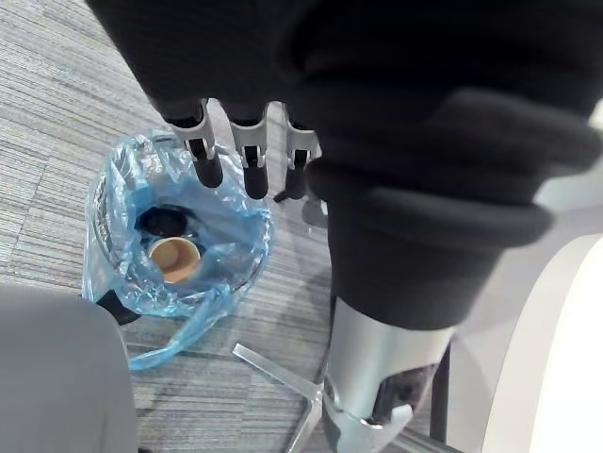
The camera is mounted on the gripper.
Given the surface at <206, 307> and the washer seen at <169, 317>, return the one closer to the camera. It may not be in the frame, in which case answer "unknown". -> unknown
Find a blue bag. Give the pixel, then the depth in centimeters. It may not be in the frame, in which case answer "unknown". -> <122, 190>, 32.5 centimeters
